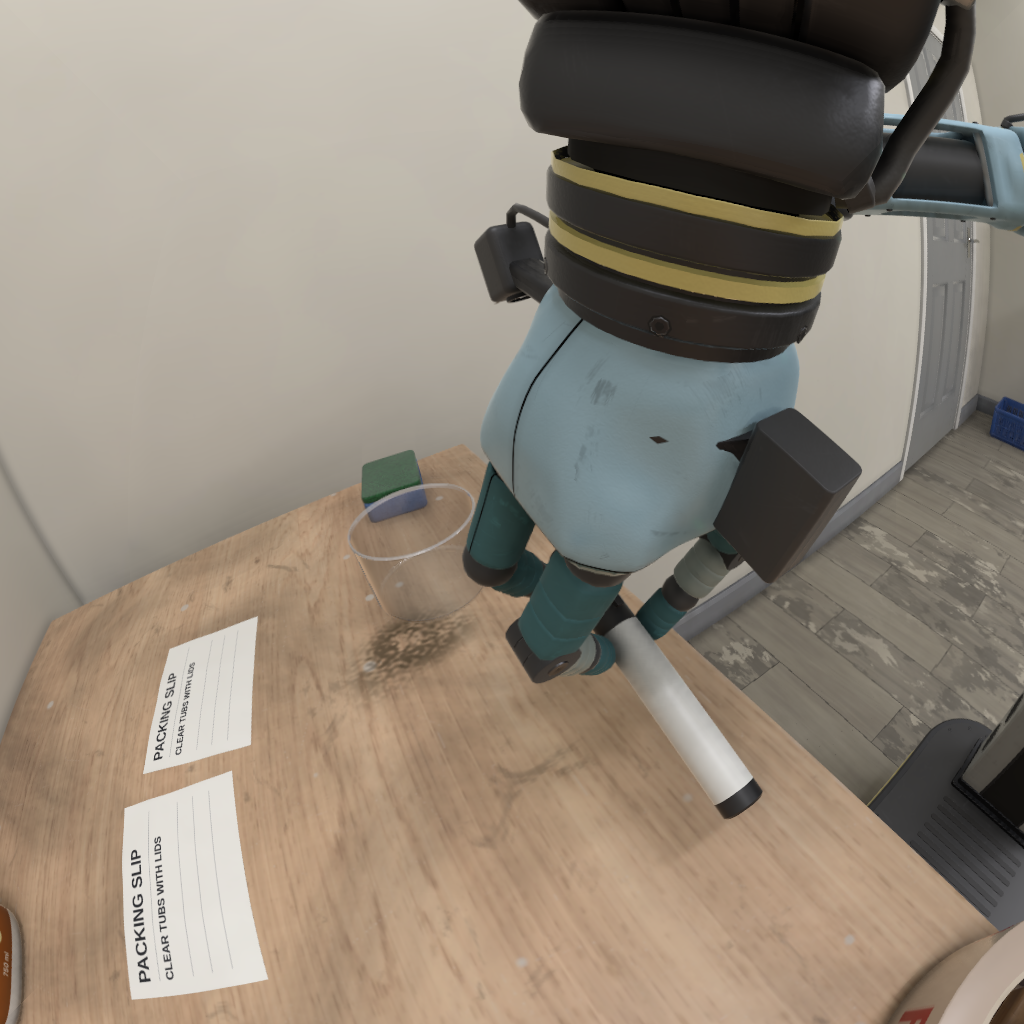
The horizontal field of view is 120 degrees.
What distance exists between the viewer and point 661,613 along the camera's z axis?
0.611 ft

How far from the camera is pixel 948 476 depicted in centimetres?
155.4

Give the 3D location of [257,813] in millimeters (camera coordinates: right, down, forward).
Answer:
(-156, 184, 231)

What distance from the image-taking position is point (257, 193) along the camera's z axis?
0.47 meters

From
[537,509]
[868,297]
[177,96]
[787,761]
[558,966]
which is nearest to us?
[537,509]

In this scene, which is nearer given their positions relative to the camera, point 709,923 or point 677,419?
point 677,419

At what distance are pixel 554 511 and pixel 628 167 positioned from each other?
0.222ft

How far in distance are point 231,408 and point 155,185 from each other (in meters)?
0.33

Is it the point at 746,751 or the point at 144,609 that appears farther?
the point at 144,609

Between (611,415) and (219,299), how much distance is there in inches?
24.79

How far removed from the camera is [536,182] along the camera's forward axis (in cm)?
61.2

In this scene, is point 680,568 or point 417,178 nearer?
point 680,568

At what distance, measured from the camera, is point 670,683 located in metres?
0.17

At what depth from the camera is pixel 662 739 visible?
0.24m

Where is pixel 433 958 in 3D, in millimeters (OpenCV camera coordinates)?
(-36, 204, 156)

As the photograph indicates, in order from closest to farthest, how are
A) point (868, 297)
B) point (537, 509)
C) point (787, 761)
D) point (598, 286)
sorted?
point (598, 286) < point (537, 509) < point (787, 761) < point (868, 297)

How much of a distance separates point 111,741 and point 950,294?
8.906 feet

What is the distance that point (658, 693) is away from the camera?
0.17 m

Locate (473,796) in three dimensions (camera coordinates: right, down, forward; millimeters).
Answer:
(-21, 153, 232)

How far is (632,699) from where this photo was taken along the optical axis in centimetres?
26.7

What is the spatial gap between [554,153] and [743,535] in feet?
0.29

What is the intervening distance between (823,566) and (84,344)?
185.9 centimetres

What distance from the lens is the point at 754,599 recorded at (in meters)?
1.32
